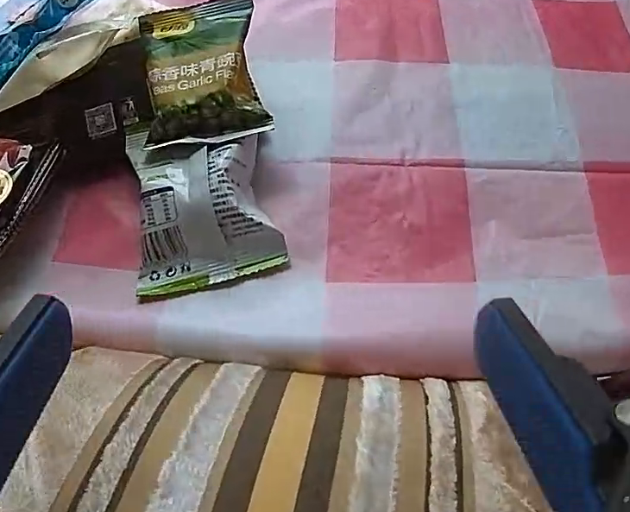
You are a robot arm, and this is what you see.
**need distance point (x=603, y=77) to point (x=173, y=281)
I need it in mm. Answer in JSON.**
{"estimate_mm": 224}

**For this photo, is point (x=512, y=52) or point (x=321, y=251) closer to the camera? Answer in JSON.**
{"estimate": "point (x=321, y=251)"}

**Which of point (x=603, y=77) and point (x=173, y=281) is at the greater distance from the camera? Answer in JSON.**
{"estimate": "point (x=603, y=77)"}

**I'd like the distance from the camera to point (x=295, y=485). I need it in mm. Answer in JSON.**
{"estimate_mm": 124}

**Depth of point (x=543, y=350) from the viewer? I need it in mm. Answer in JSON.**
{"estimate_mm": 97}

**Along the viewing direction, how far away is point (x=115, y=122)? I need it in mm. Answer in JSON.**
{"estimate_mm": 213}

**how far is it point (x=115, y=122) to point (x=512, y=52)
I need it in mm. Answer in JSON.**
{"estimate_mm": 193}

